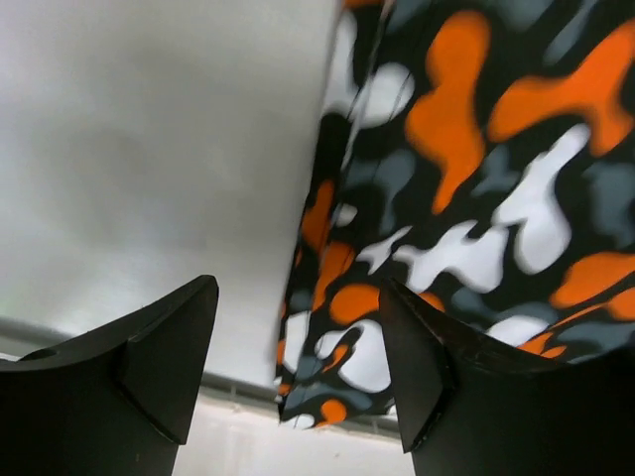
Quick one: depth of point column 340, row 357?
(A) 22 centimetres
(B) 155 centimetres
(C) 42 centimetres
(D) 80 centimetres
A
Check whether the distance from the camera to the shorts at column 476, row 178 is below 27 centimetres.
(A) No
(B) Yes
B
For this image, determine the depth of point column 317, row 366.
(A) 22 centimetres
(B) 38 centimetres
A
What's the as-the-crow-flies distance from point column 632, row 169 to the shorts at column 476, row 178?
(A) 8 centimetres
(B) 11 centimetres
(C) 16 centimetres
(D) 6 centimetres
D
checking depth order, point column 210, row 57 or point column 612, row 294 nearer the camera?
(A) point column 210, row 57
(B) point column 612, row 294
A
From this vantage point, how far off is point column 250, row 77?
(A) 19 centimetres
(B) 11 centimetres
B
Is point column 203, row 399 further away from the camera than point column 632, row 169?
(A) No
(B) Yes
B
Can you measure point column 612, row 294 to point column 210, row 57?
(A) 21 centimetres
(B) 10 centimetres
A
